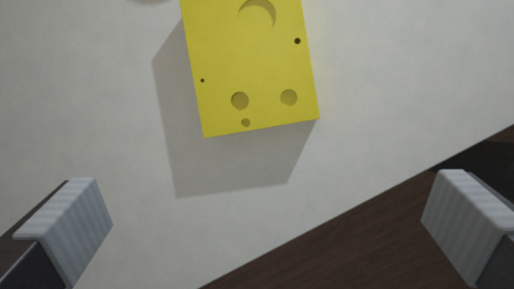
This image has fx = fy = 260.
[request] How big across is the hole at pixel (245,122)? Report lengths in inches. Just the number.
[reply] 0.5
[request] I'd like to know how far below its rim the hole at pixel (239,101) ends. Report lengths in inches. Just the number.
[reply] 0.4
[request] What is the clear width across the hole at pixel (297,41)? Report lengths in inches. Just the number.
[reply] 0.3
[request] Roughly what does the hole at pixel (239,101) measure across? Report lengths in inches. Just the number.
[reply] 1.0
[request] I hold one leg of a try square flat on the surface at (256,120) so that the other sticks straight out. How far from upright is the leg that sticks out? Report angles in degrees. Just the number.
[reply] 0
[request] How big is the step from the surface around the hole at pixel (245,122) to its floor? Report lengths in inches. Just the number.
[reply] 0.3
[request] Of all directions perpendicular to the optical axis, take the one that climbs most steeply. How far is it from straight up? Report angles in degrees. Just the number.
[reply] 81
